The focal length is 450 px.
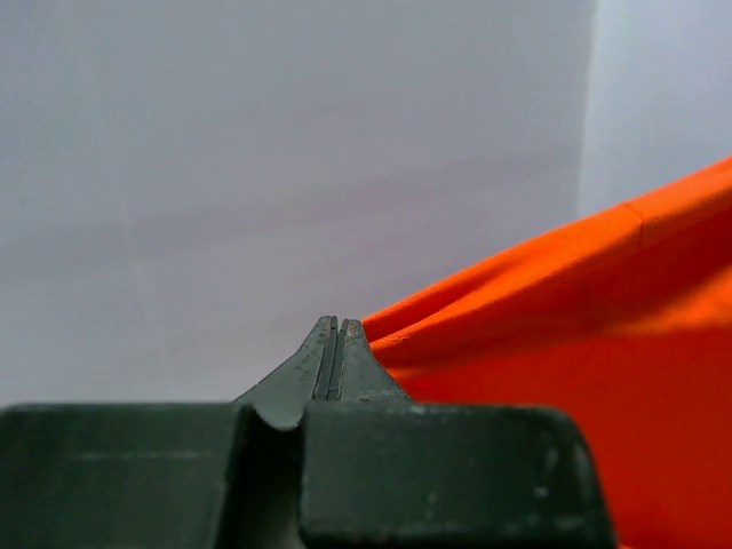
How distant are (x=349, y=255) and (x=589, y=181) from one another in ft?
1.750

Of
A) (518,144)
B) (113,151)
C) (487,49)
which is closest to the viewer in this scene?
(113,151)

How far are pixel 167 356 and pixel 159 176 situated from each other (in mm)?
248

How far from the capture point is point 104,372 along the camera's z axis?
59.7cm

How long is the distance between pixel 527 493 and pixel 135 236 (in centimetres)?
61.2

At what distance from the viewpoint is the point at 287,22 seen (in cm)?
56.5

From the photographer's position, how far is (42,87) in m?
0.477

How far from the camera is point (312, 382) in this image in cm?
9.1

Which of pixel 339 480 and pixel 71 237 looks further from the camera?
pixel 71 237

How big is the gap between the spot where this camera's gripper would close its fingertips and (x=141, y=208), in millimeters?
497

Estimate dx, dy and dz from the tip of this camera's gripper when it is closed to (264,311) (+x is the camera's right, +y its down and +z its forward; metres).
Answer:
(-0.134, 0.033, 0.526)

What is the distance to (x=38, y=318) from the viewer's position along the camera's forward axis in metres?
0.542

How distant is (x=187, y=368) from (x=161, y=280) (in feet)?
0.456

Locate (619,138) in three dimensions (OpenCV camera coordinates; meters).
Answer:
(0.485, -0.259, 0.823)

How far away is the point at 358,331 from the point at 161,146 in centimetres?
51.1

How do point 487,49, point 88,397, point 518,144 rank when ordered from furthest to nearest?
point 518,144 → point 487,49 → point 88,397

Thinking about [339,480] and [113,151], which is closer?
[339,480]

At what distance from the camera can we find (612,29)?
78.4 cm

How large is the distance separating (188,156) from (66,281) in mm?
214

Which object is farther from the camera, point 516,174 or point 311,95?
point 516,174

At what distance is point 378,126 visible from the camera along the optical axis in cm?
66.5

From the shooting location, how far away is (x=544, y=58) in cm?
76.4

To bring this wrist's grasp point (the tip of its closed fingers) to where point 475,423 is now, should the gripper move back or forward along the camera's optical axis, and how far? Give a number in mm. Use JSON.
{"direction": "back", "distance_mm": 116}

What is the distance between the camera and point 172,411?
35 millimetres

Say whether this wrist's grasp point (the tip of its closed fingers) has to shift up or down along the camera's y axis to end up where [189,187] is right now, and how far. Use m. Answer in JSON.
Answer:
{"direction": "up", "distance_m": 0.135}

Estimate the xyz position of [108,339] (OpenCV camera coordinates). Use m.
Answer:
(-0.328, 0.079, 0.586)

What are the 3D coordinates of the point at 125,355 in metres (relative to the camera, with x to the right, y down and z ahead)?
(-0.314, 0.103, 0.603)
